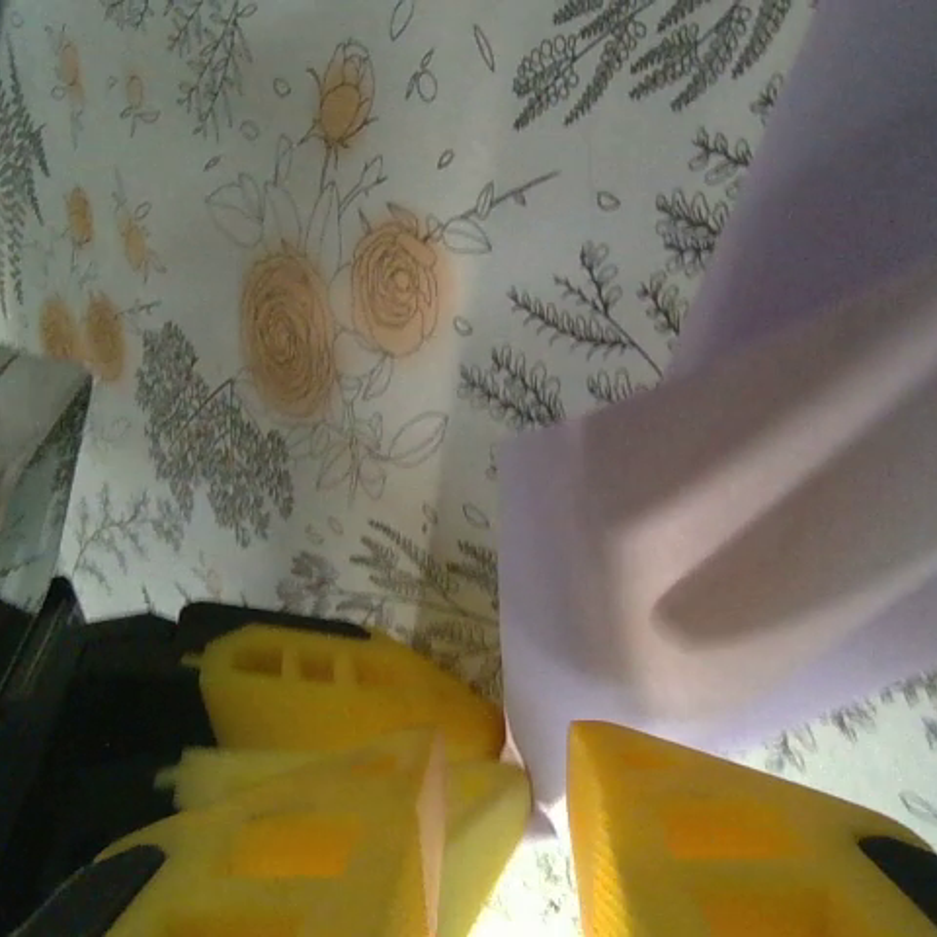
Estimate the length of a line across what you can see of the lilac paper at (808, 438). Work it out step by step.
True span ≈ 9.3 cm
Edge pixels: (808, 40), (808, 717)
Span in pixels = 717 − 40 = 677 px
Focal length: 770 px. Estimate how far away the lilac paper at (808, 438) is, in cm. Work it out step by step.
Distance from the camera = focal length × true span / span in pixels = 770 × 9.3 / 677 = 10.6 cm
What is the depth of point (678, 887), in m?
0.057
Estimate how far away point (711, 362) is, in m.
0.112
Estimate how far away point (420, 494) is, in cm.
16.1
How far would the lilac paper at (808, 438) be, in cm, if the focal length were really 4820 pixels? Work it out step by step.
Distance from the camera = focal length × true span / span in pixels = 4820 × 9.3 / 677 = 66.2 cm
